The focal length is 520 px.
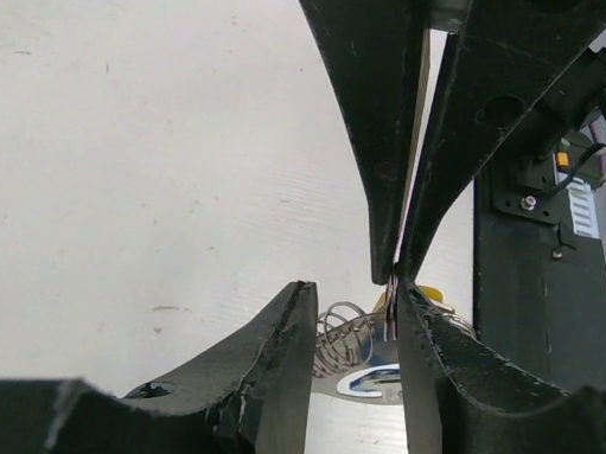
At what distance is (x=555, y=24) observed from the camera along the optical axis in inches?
2.93

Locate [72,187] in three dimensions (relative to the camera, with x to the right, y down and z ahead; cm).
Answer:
(-17.3, -3.0, 41.1)

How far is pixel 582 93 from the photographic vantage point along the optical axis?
1.339ft

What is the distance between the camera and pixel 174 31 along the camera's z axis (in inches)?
19.91

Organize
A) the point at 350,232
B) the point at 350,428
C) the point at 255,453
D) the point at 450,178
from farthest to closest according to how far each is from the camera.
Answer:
the point at 350,232 > the point at 350,428 > the point at 450,178 > the point at 255,453

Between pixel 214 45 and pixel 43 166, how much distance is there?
0.193 meters

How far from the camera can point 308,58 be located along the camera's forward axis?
1.698ft

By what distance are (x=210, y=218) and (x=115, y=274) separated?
0.080m

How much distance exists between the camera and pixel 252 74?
49.5cm

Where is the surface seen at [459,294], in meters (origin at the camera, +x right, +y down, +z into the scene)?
(0.130, 0.056, 0.415)

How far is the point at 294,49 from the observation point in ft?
1.708

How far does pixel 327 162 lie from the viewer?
0.459m

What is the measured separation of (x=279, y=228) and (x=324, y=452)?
0.563 feet

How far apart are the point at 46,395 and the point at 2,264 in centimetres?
38.7

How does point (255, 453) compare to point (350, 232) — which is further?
point (350, 232)

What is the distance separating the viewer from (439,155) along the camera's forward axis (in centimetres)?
11.2

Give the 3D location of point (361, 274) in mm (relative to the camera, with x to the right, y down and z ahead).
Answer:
(47, 38, 411)

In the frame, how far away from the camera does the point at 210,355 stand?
3.69 inches

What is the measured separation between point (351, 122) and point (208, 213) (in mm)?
313

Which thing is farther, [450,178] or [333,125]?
[333,125]

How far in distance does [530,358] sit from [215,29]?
41.9 centimetres

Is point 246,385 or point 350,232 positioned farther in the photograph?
point 350,232

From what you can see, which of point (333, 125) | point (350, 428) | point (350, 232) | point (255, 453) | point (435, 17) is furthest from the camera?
point (333, 125)
